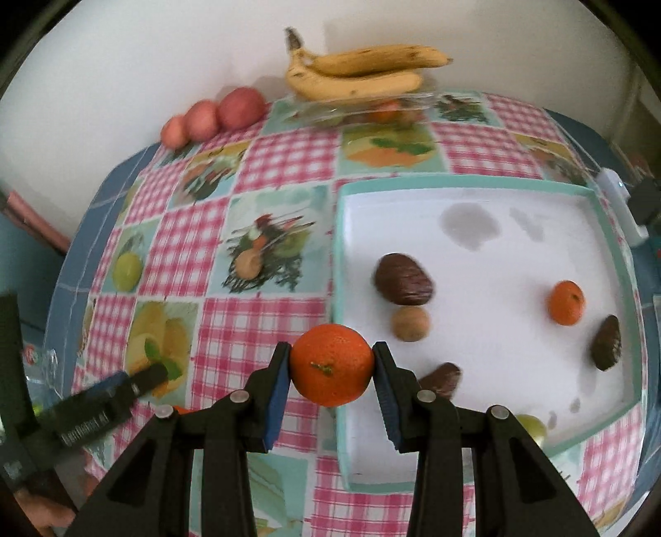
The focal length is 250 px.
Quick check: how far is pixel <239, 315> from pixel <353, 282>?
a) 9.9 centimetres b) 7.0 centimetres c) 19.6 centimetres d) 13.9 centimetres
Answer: a) 9.9 centimetres
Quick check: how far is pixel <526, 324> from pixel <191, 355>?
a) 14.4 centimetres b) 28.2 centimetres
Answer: b) 28.2 centimetres
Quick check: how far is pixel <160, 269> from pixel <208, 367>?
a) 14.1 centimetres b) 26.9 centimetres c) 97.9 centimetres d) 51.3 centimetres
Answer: a) 14.1 centimetres
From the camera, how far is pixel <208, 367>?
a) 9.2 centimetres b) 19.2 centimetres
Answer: b) 19.2 centimetres
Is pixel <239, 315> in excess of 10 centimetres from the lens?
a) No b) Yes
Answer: b) Yes
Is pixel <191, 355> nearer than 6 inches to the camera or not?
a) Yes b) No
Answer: b) No
